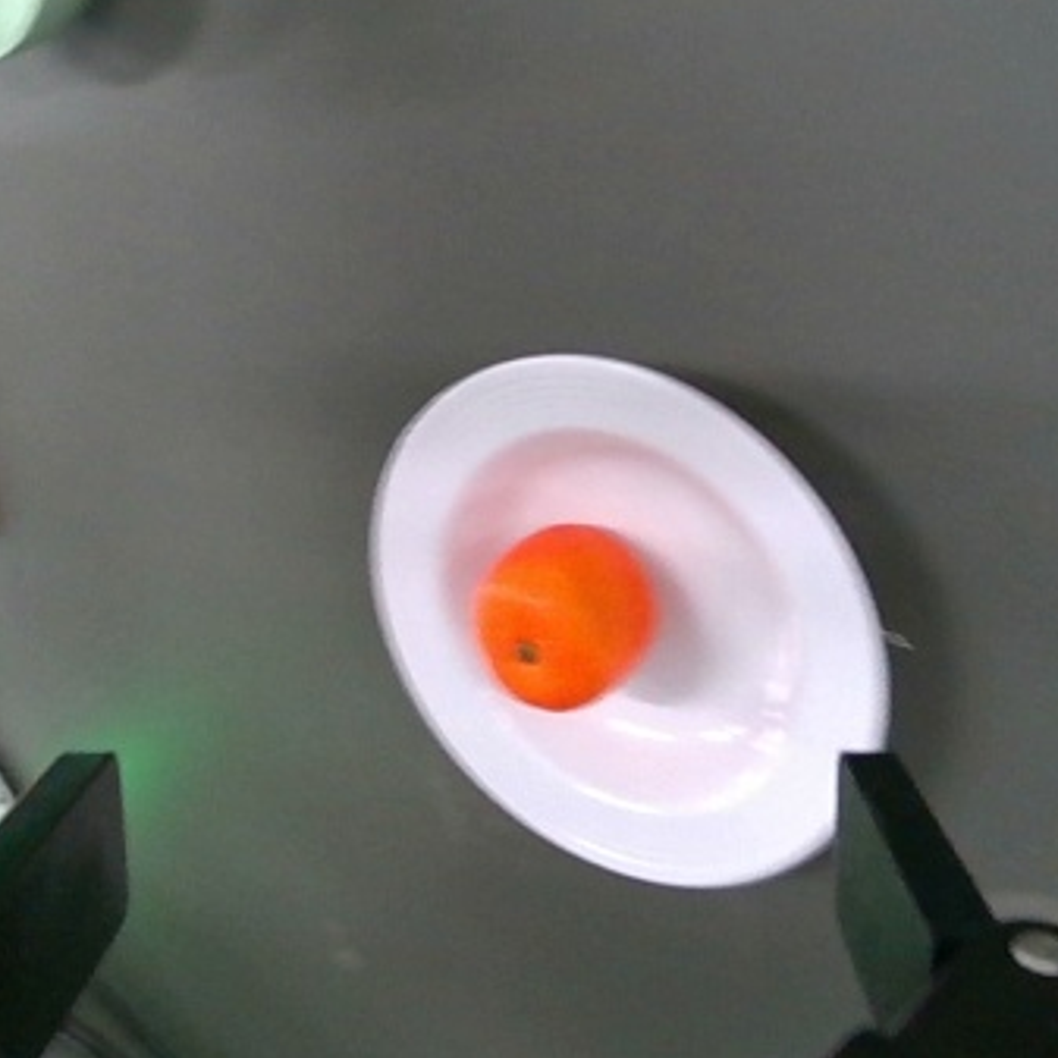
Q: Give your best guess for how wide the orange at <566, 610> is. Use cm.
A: I'd estimate 6.9 cm.
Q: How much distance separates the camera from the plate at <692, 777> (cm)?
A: It's about 47.4 cm away.
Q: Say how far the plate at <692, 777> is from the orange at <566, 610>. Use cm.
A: ~9.3 cm
